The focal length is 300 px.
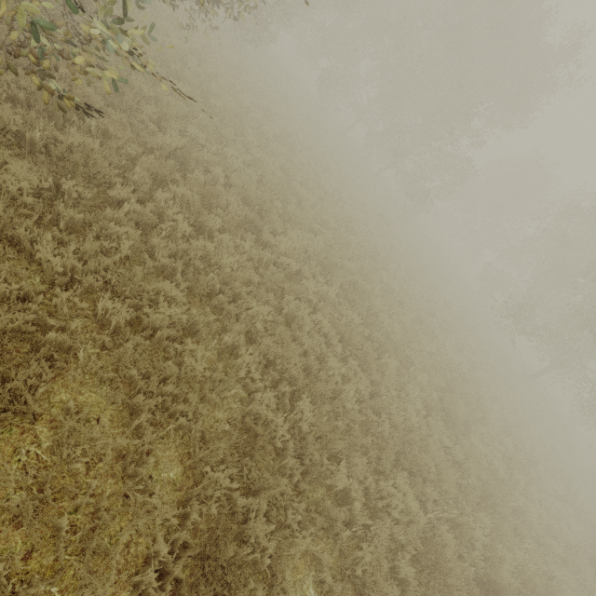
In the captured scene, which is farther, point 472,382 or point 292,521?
point 472,382

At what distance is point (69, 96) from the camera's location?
407 cm

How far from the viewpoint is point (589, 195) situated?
70.6 ft

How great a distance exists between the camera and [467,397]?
36.1 feet

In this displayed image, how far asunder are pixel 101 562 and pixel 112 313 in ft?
8.83

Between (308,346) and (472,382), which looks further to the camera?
(472,382)

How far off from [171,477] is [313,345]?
144 inches

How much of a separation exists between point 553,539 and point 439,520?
644cm

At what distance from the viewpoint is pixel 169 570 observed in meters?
3.00

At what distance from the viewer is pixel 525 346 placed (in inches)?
1226

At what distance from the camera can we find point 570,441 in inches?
718

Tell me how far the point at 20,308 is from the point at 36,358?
645mm

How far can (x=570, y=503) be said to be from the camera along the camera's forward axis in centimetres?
1211

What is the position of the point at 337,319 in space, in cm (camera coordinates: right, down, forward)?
(107, 59, 805)

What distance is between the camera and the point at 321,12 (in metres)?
20.0

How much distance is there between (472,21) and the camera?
64.2ft

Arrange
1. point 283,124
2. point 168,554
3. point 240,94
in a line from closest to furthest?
point 168,554, point 240,94, point 283,124

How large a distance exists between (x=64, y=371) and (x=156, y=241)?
2587 mm

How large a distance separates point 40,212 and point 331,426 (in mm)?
5834

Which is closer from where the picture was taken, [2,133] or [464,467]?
[2,133]

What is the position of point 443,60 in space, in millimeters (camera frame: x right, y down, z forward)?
(10591, -17291, 21656)

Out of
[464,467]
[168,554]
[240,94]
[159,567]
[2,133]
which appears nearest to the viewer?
[159,567]

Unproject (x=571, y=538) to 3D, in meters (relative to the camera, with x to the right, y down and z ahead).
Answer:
(8.85, 7.79, 9.65)
